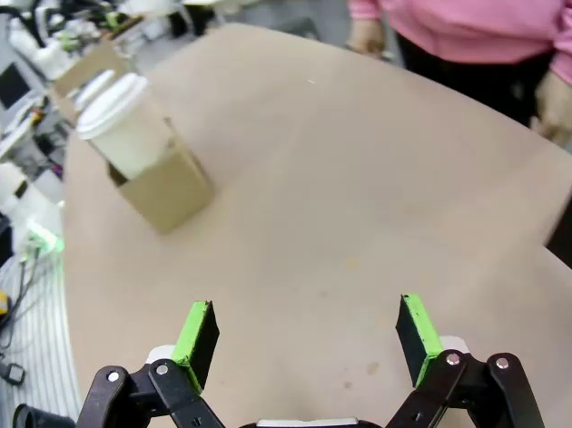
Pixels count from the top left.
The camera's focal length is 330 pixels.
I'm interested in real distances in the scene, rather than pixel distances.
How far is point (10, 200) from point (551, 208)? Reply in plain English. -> Point (551, 208) lies at a distance from point (10, 200) of about 998 millimeters.
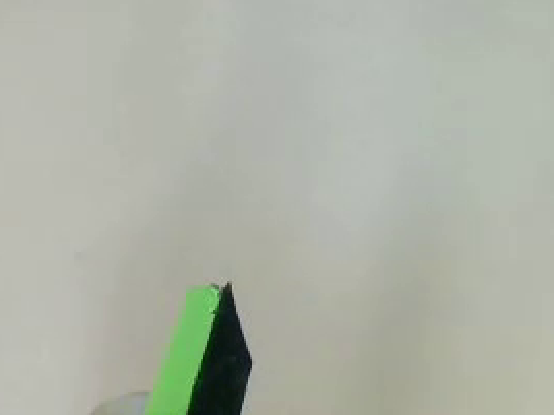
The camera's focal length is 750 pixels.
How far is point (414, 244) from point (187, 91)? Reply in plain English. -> Point (187, 91) lies at a distance from point (414, 244) of about 133 millimeters.
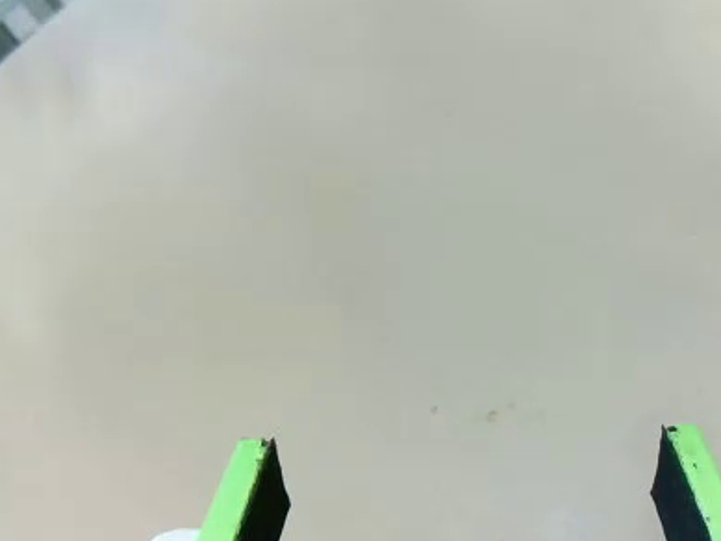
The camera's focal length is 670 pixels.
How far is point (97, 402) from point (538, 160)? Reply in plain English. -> Point (538, 160) lies at a distance from point (97, 402) of about 289 millimeters.
